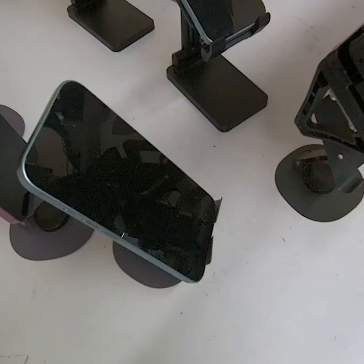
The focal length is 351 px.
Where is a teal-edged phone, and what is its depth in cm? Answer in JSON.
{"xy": [118, 181], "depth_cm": 22.3}
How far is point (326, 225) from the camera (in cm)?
32.9
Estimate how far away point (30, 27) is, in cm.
48.4
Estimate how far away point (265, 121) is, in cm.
39.1
